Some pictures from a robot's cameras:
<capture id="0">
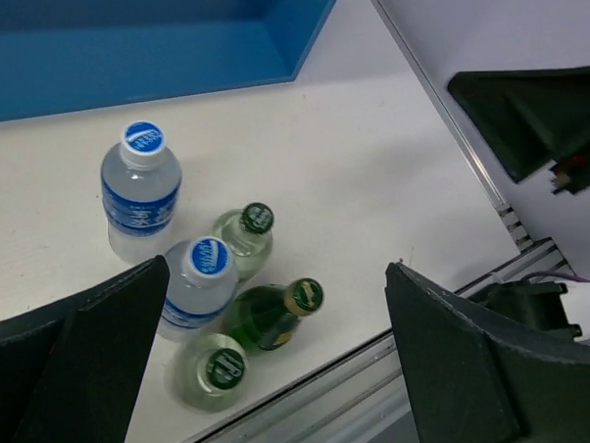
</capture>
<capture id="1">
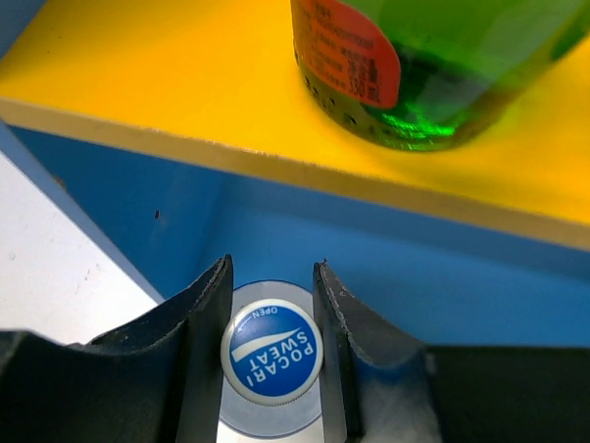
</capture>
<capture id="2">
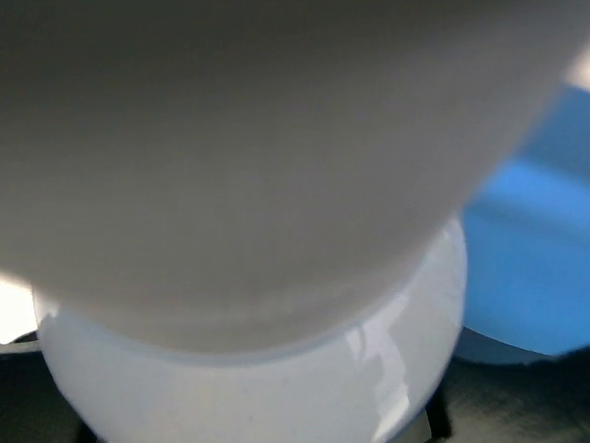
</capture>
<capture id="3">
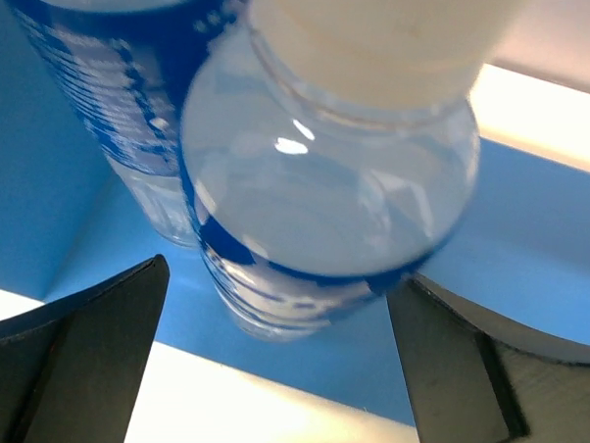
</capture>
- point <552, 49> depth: 11 in
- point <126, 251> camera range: 9 in
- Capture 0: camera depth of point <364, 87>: 26 in
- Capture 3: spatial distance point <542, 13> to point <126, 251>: 12 in
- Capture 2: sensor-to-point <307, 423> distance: 1 in
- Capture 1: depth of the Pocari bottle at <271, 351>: 4 in
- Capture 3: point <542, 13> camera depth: 11 in
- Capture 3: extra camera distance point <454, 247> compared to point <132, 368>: 5 in
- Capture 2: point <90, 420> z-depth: 1 in
